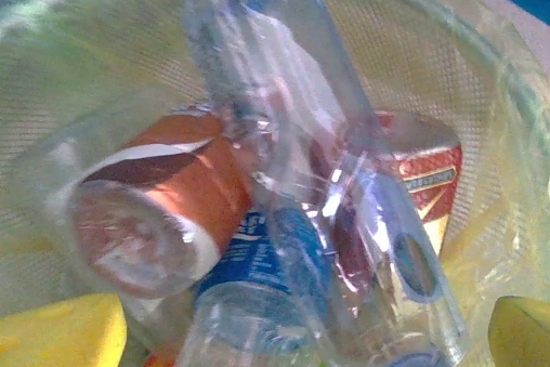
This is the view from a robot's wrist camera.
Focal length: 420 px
Tell me how to nudge the arm so it's aiming right at the orange-brown label at 166,188. Roughly is fine. Spell it out.
five centimetres left / zero centimetres up
What's the distance from the claw tips to the red pack at 430,173? Roughly is fine. Spell it out.
twelve centimetres
Is the blue label at 267,266 less than 3.7 centimetres away from the gripper tips or not? Yes or no?
no
Say the depth of the orange-brown label at 166,188. Roughly is fine. Spell it out.
fourteen centimetres
